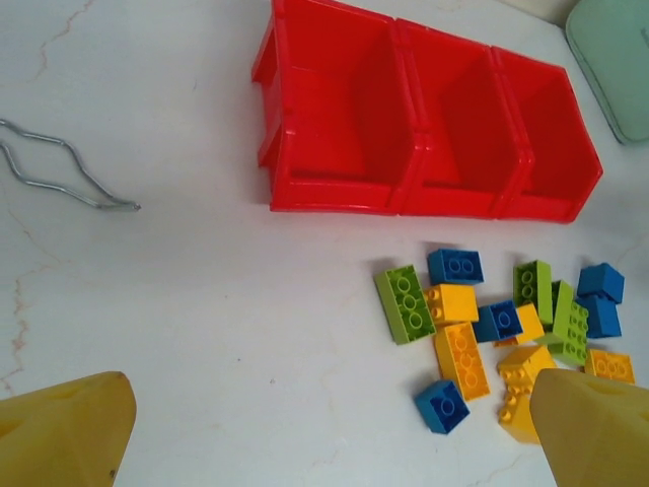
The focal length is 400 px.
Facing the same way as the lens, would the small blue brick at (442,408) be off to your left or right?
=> Right
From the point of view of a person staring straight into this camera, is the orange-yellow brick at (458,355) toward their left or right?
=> Left
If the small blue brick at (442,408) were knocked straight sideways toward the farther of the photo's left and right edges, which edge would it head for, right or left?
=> Left
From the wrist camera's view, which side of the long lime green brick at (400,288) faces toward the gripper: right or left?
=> Left
